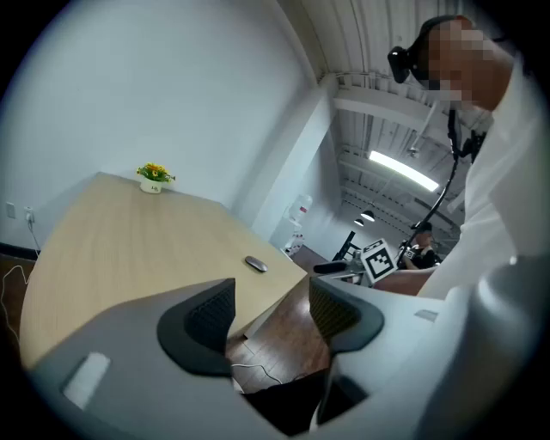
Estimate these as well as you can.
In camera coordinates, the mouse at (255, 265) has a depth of 528 millimetres.
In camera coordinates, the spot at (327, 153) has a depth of 2398 millimetres.
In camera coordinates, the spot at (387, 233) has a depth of 3644 millimetres.
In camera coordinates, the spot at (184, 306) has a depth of 47 millimetres.
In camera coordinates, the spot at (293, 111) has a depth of 1319 millimetres.
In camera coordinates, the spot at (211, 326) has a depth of 59 millimetres.
